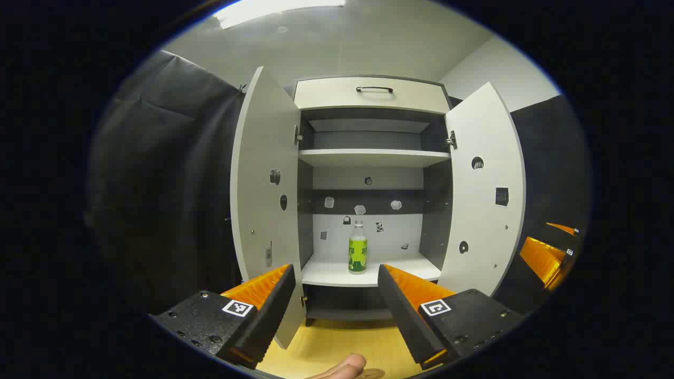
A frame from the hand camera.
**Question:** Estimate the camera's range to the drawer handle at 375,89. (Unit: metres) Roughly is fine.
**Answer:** roughly 0.44 metres

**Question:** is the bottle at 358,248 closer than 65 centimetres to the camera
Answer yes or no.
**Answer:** yes

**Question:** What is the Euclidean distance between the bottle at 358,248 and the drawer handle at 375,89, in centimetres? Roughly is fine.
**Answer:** roughly 57 centimetres

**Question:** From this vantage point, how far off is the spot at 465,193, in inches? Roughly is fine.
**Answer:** roughly 14 inches

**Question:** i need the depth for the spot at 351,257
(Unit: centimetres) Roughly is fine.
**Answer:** roughly 51 centimetres

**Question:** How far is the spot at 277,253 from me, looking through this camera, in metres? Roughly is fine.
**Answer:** roughly 0.32 metres

